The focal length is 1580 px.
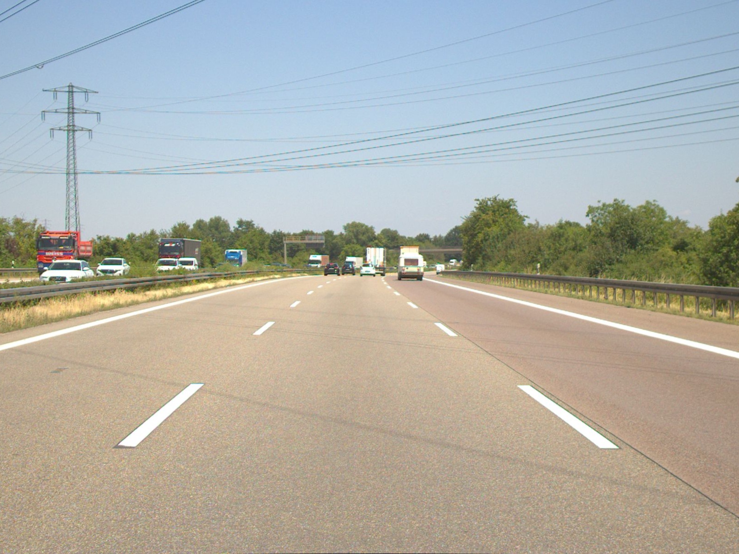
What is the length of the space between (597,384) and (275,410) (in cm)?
509

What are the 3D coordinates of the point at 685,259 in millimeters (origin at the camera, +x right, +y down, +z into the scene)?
(14442, -804, 72343)

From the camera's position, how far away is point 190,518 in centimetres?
927

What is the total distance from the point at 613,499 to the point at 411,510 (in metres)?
1.40

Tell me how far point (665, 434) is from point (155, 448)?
4520 millimetres

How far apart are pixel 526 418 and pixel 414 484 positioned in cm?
460

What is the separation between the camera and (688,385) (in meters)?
19.2

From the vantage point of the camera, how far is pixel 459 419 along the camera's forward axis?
1503 cm

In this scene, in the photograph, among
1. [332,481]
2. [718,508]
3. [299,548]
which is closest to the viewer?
[299,548]

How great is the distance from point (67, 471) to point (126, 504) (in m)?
1.45

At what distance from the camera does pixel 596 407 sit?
53.2ft

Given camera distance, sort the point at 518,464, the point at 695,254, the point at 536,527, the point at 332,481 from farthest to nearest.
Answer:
1. the point at 695,254
2. the point at 518,464
3. the point at 332,481
4. the point at 536,527

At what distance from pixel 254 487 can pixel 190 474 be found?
0.77 metres

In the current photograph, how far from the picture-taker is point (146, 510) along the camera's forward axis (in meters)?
9.62

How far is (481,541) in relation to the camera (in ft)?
28.3

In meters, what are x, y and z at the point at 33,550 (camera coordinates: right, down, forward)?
(-1.74, 1.41, 8.20)

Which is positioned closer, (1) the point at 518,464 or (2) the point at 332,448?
(1) the point at 518,464

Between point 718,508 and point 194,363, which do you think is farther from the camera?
point 194,363

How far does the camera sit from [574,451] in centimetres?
1263

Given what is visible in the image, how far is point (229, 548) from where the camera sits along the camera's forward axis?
8375 mm

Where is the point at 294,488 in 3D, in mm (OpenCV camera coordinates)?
(-505, 1410, 10614)

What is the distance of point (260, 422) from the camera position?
48.2 feet

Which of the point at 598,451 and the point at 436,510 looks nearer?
the point at 436,510
